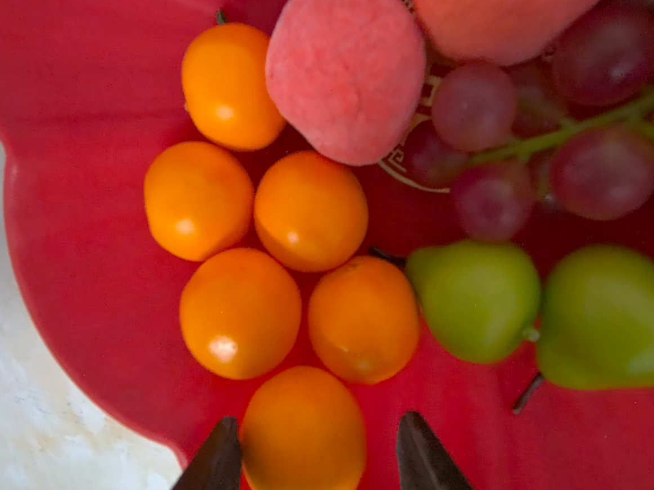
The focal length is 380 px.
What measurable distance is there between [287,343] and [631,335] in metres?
0.078

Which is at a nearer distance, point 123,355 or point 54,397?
point 123,355

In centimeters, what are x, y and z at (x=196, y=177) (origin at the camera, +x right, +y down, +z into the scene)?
(-3.5, -1.7, 10.0)

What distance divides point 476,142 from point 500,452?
77mm

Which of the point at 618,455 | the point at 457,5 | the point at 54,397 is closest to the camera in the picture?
the point at 457,5

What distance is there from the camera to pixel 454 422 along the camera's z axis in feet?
0.367

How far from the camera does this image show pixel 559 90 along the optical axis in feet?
0.272

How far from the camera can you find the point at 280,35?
84 millimetres

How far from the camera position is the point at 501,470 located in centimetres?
10.4

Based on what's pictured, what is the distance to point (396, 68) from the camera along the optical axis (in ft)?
0.257

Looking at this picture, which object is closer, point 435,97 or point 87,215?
point 435,97

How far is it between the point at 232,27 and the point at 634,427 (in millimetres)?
137

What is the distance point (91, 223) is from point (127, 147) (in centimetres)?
2.4

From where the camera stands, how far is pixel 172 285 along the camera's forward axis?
0.397 ft

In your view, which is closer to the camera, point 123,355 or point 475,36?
point 475,36

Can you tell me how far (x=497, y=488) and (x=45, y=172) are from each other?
145 mm

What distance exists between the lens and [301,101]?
0.270 feet

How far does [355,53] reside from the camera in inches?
2.96

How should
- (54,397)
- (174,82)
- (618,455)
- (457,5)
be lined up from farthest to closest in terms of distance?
1. (54,397)
2. (174,82)
3. (618,455)
4. (457,5)

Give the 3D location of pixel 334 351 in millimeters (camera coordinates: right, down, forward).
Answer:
(2, 26, 104)

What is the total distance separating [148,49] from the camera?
112 millimetres

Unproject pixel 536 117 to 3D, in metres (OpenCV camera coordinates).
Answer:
(0.048, -0.028, 0.087)

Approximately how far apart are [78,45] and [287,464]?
0.117 metres
